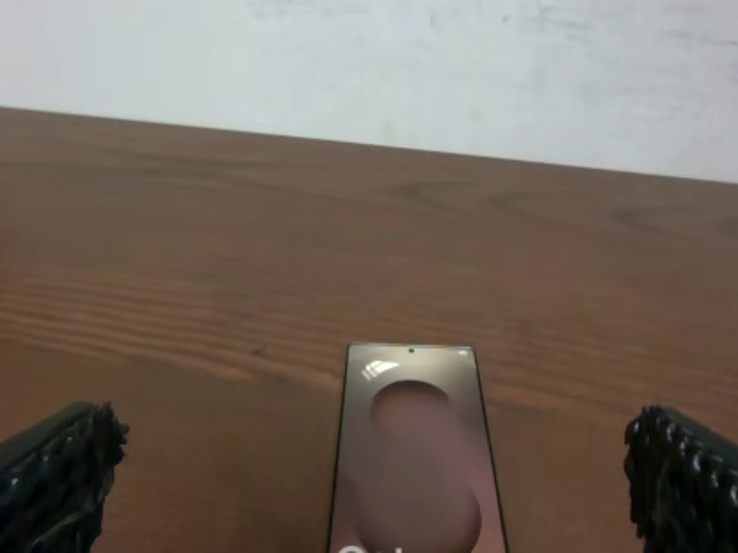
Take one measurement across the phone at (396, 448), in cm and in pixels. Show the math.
Physical size ≈ 7.5 cm
Endpoints: (338, 448), (489, 448)
Size in pixels = 489 − 338 = 151 px
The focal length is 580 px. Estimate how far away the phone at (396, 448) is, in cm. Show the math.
Distance = focal length × physical size ÷ size in pixels = 580 × 7.5 ÷ 151 = 28.8 cm
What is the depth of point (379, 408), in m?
0.31
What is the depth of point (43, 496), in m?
0.08
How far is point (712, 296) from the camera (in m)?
0.42
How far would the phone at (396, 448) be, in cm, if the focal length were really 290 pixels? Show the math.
Distance = focal length × physical size ÷ size in pixels = 290 × 7.5 ÷ 151 = 14.4 cm
